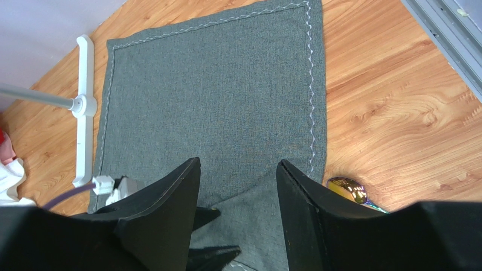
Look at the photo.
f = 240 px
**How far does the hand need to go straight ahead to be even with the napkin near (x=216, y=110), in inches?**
about 8.9 in

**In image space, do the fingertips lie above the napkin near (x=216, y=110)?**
no

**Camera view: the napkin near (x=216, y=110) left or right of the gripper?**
left

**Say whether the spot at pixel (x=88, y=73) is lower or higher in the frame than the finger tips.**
higher

